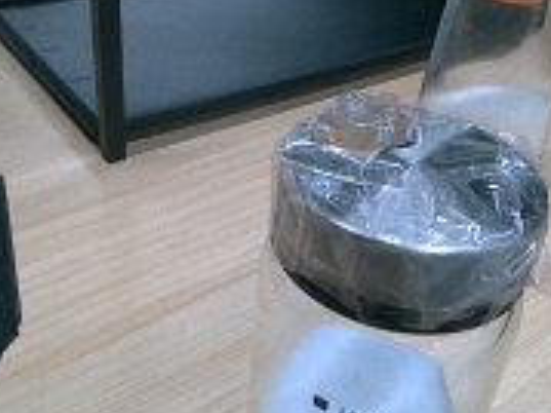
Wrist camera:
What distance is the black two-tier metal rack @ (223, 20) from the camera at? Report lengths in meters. About 0.486 m from the camera.
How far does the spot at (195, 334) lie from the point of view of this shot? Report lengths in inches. Around 10.3 in.
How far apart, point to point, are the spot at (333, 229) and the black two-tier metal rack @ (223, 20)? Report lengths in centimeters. Somewhere around 37.9 cm.
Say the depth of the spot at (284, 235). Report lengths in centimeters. Depth: 15.2 cm.
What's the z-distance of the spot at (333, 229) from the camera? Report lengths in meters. Depth: 0.139 m.
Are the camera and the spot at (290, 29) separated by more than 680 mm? no
